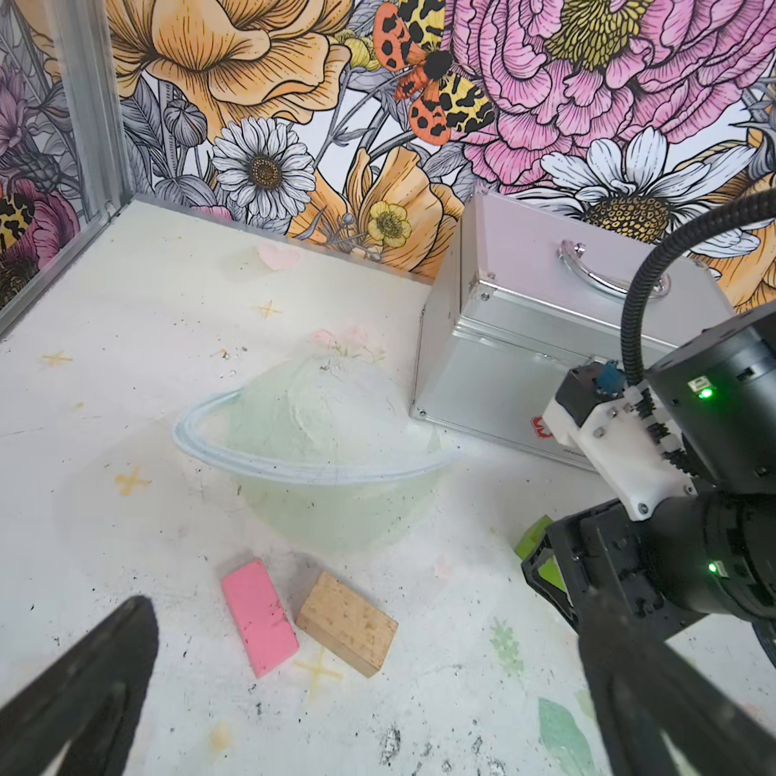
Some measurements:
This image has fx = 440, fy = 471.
The camera is separated from the pink block at pixel (259, 619) by 0.282 m.
The straight-line distance between the pink block at pixel (259, 619) and the tan block at pixel (346, 623) is 0.056 m.
Along its longest axis, the tan block at pixel (346, 623) measures 0.059 m.
